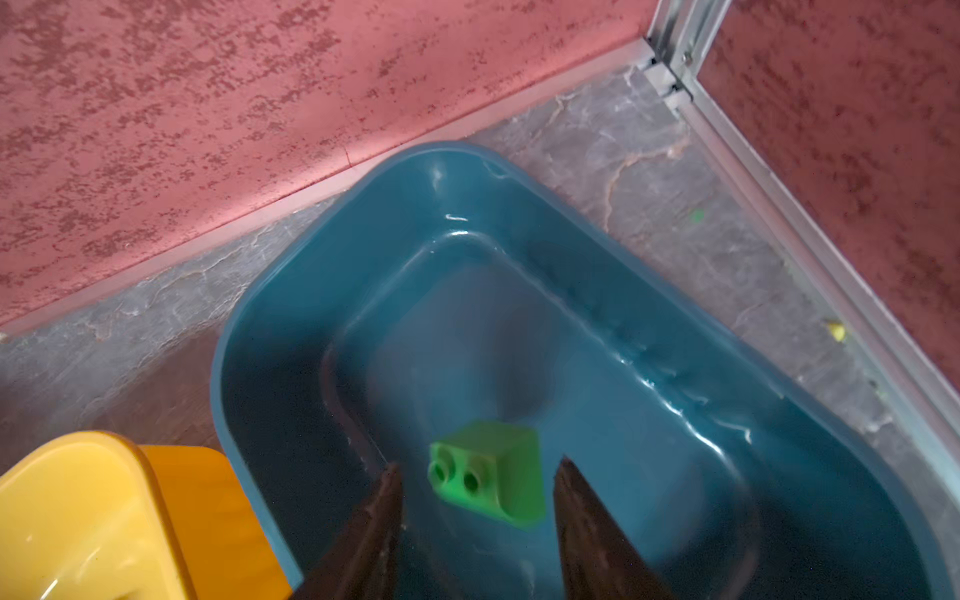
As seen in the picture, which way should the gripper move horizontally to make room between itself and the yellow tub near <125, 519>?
right
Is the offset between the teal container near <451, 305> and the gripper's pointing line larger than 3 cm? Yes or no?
No
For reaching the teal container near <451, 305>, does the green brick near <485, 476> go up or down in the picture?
up
